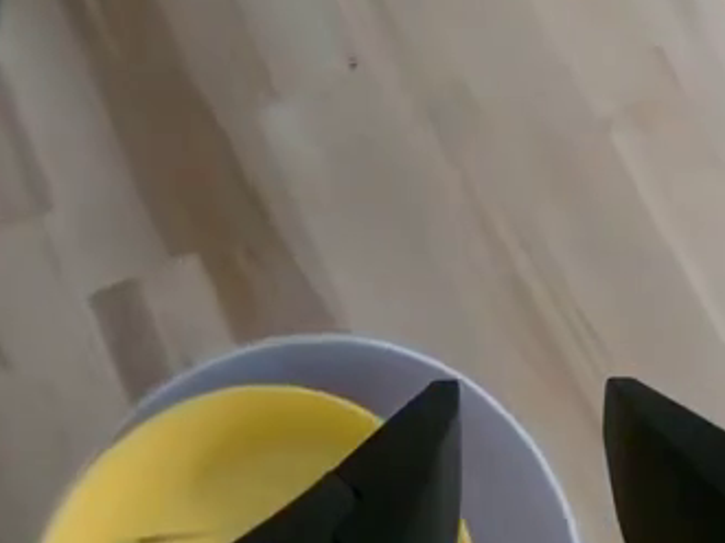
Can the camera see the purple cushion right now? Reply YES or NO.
NO.

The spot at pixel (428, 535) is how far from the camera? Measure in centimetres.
7.1

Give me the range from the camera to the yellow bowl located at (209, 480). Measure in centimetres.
22.6

